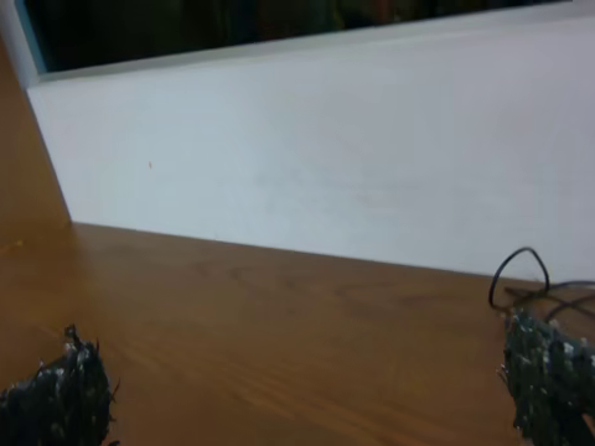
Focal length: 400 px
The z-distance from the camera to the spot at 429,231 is 64.1 cm.
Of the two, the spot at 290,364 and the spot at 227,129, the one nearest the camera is the spot at 290,364.
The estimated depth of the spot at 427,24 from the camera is 55.8 cm.
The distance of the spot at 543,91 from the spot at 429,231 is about 24.6 cm.
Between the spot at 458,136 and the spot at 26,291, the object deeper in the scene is the spot at 26,291.
